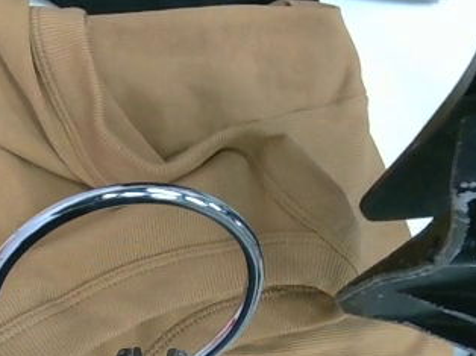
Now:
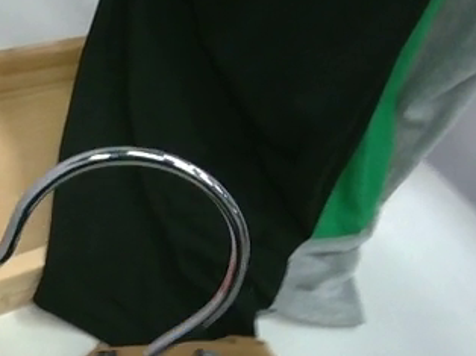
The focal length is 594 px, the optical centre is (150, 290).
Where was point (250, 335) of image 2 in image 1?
out of view
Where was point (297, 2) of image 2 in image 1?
out of view
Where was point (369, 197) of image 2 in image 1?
out of view
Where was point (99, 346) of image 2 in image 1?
[75, 23]
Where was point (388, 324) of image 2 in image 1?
out of view
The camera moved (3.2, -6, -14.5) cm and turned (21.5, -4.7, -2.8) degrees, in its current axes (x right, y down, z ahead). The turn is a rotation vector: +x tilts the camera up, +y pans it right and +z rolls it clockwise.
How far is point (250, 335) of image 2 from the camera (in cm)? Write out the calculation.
Match in image 1: out of view, so can't triangulate
Estimated depth ~ 46.7 cm
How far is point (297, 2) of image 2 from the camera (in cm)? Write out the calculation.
Match in image 1: out of view, so can't triangulate
Estimated depth ~ 39.8 cm
